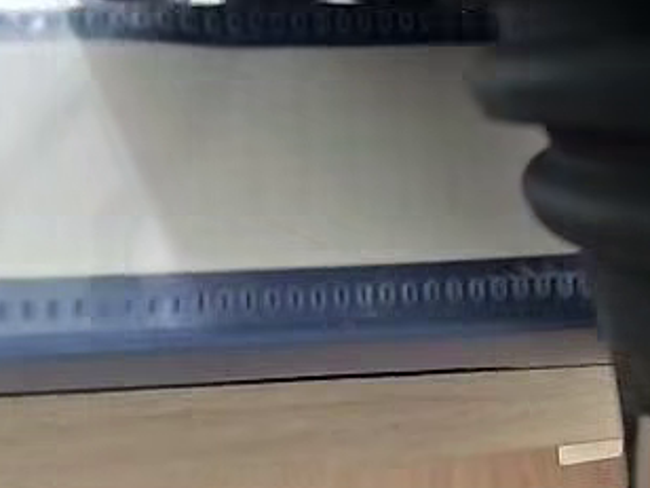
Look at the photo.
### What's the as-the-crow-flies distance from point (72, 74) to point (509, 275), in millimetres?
45 millimetres

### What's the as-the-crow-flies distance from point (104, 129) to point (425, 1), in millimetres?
34 millimetres

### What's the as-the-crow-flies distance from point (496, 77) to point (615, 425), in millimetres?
82 millimetres

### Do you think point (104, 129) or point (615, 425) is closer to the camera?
point (104, 129)

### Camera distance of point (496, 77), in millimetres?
63 millimetres

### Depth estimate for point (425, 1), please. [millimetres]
72 millimetres

